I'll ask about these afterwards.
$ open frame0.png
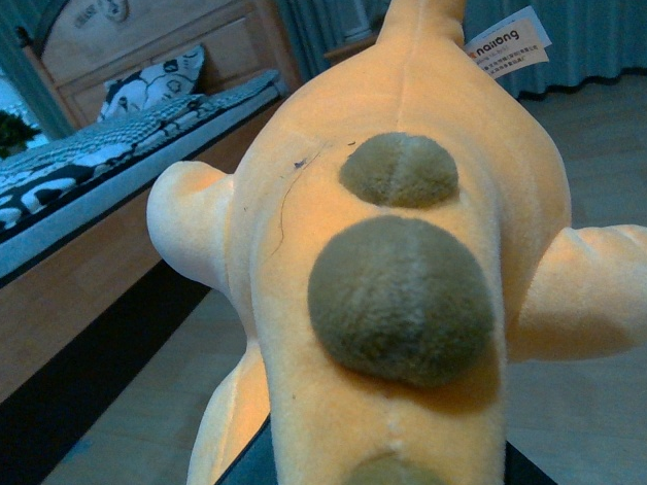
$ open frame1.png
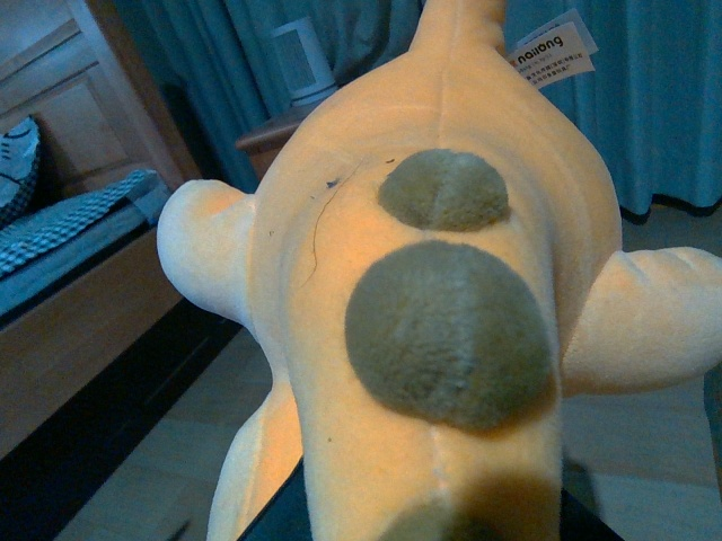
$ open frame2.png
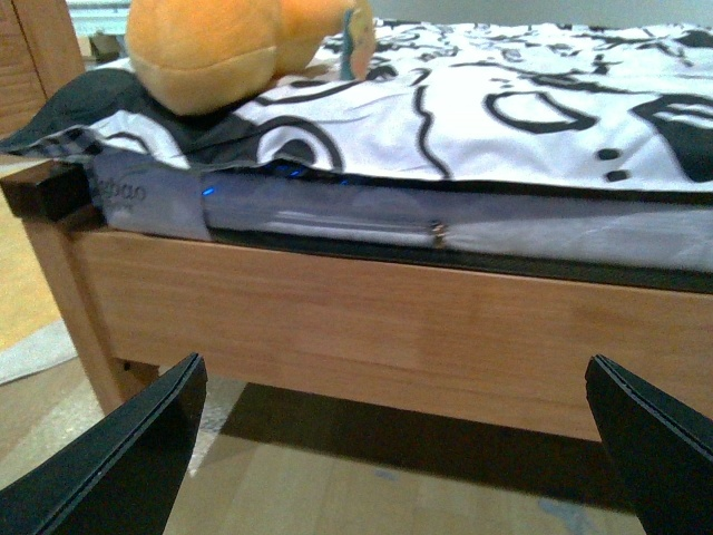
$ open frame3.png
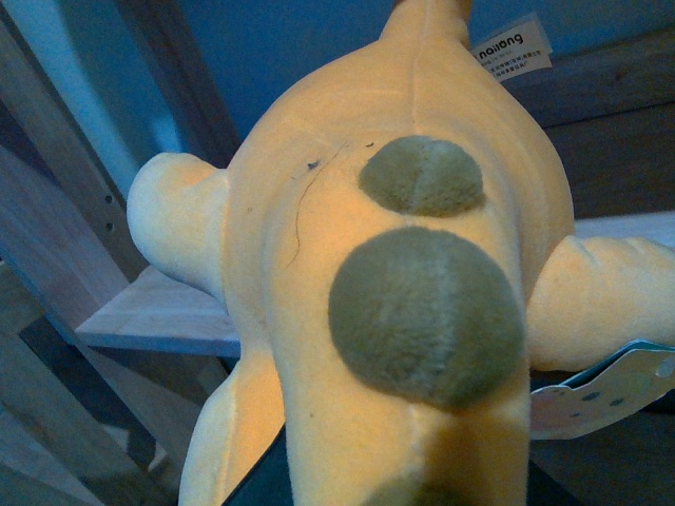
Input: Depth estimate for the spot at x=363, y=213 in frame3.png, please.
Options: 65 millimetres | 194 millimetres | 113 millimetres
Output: 65 millimetres
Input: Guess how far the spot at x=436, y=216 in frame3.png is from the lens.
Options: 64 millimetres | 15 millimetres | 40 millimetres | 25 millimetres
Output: 64 millimetres
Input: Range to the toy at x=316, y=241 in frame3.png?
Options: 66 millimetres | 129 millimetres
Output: 66 millimetres
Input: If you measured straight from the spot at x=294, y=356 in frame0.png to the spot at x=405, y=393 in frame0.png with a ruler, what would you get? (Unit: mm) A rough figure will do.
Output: 18 millimetres
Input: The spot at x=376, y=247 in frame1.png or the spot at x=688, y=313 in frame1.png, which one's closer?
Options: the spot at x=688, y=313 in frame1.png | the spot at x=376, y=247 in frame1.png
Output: the spot at x=376, y=247 in frame1.png
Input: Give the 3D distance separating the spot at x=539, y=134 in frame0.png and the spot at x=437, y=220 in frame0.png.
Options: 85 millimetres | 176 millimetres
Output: 85 millimetres
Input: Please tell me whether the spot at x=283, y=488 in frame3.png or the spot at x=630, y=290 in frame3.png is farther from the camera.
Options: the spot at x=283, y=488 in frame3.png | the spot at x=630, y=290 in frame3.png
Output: the spot at x=630, y=290 in frame3.png
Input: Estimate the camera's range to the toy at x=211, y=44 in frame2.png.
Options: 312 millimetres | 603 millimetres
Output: 312 millimetres
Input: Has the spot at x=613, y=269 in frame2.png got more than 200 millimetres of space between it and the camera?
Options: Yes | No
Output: Yes
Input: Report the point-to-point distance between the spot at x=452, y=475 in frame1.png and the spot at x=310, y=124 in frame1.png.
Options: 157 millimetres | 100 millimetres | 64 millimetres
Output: 100 millimetres
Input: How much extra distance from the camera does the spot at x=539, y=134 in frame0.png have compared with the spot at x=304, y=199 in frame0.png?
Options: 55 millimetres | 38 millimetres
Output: 55 millimetres
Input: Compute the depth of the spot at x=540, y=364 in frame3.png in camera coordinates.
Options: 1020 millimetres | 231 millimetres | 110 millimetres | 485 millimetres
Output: 110 millimetres
